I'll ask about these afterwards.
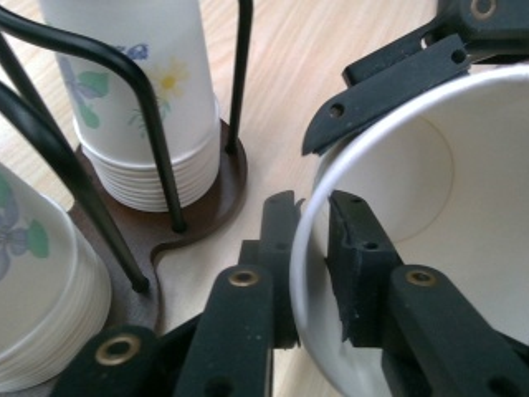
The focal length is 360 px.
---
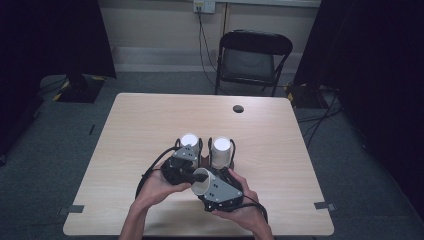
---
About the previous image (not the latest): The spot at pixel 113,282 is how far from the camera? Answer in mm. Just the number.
188
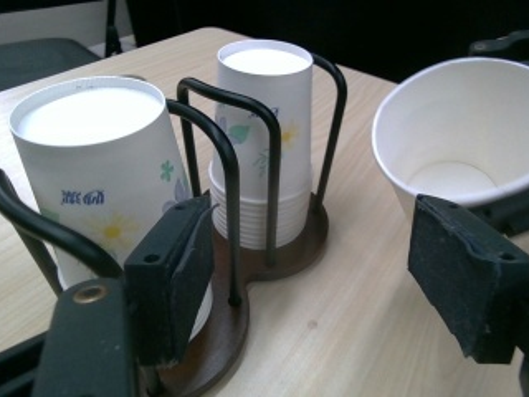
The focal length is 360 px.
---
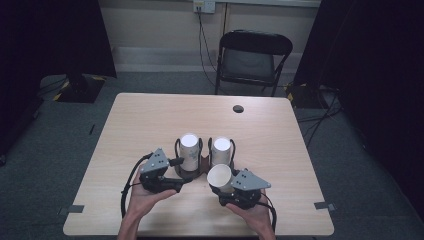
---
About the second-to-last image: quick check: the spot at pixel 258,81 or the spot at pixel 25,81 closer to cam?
spot at pixel 258,81
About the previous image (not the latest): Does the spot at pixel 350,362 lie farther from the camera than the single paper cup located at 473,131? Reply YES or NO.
YES
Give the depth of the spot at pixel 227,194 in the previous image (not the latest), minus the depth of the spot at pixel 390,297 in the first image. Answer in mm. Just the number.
95
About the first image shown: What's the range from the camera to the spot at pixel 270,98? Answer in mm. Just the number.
282
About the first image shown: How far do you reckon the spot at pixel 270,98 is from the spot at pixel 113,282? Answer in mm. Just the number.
174
